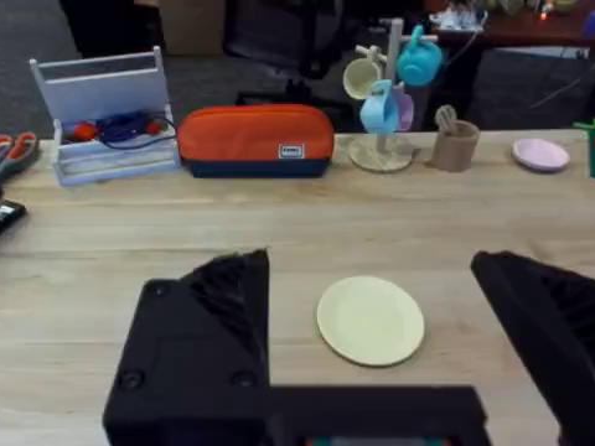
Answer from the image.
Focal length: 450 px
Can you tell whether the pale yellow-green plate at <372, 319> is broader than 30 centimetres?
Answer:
Nope.
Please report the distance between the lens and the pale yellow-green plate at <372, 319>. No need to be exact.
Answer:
Around 50 centimetres.
